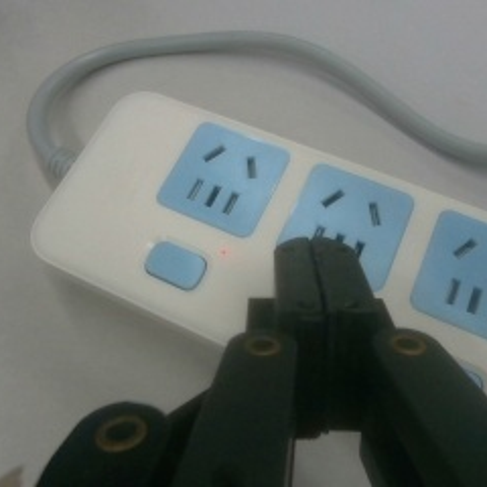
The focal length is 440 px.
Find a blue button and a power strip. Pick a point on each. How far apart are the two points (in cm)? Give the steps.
Blue button: at (175, 264), depth ~ 13.3 cm
Power strip: at (189, 189), depth ~ 14.2 cm
Gap in the image plane ~ 2.4 cm
Depth gap = 14.2 - 13.3 = 0.9 cm
Straight-line distance = sqrt(gap in the image plane**2 + depth gap**2) = sqrt(2.4**2 + 0.9**2) = 2.6 cm
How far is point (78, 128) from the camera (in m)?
0.188
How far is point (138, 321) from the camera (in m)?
0.157
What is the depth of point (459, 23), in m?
0.201
